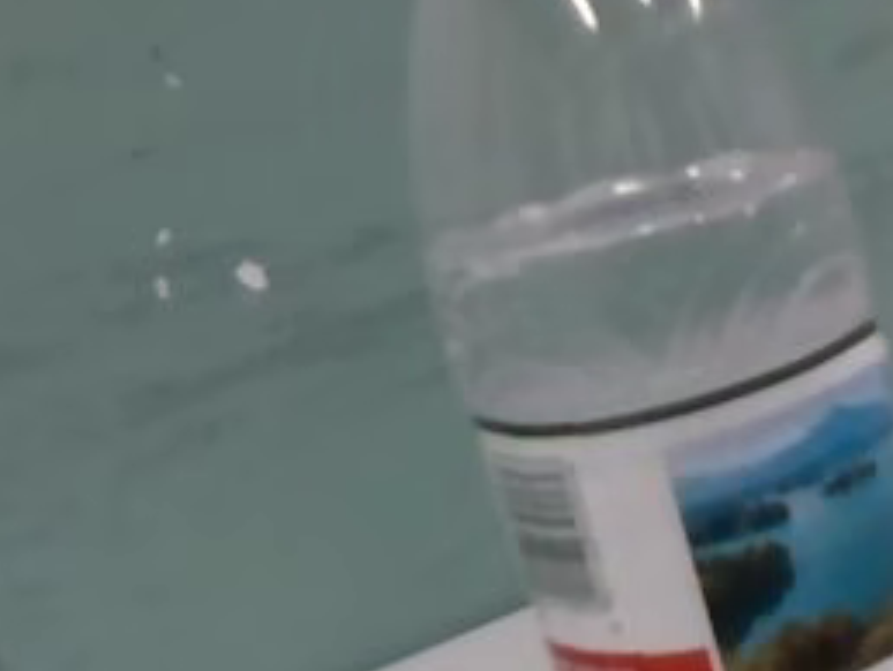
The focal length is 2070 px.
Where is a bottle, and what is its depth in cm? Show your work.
Location: (648, 271)
Opposite edges: (487, 461), (887, 362)
Span in the image = √((887 - 487)² + (461 - 362)²) = 412 px
Real span ≈ 6.0 cm
Distance from the camera = focal length · real span / span in the image = 2070 · 6.0 / 412 = 30.1 cm
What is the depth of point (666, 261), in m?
0.289
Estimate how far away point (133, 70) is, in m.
0.569
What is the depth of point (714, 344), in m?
0.291
